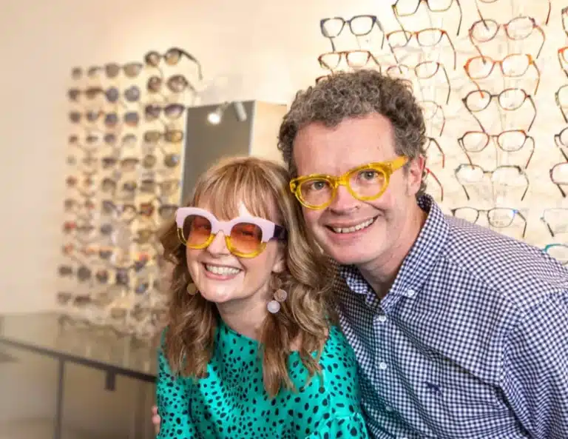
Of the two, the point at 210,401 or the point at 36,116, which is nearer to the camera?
the point at 210,401

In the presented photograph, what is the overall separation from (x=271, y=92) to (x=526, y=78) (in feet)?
3.47

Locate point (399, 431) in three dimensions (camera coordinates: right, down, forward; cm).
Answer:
(26, 47, 130)

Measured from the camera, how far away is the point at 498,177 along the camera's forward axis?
198 cm

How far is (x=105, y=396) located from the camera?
8.96 ft

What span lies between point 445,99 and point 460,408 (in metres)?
1.22

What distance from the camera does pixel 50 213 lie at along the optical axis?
3543 mm

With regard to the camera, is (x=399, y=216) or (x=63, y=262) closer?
(x=399, y=216)

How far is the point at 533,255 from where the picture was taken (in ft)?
4.01

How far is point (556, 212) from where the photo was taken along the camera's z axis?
1882 millimetres

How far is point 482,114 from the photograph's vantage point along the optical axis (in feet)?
6.59

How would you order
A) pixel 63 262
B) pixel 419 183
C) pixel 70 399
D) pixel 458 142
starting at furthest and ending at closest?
pixel 63 262, pixel 70 399, pixel 458 142, pixel 419 183

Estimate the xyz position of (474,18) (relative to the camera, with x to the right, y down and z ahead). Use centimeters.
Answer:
(66, -69, 204)

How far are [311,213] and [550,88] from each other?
1.11 meters

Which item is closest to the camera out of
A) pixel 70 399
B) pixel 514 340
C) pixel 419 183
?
pixel 514 340

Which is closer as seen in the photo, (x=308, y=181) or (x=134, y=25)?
(x=308, y=181)

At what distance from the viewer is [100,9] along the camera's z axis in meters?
3.33

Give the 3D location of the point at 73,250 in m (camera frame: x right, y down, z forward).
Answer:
(-1.19, 0.18, 3.34)

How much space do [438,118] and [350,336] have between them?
1.02 m

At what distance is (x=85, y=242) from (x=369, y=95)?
246 cm

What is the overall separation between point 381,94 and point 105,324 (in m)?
2.27

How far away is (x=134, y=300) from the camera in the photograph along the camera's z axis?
301 cm

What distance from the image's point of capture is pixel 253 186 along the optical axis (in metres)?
1.33
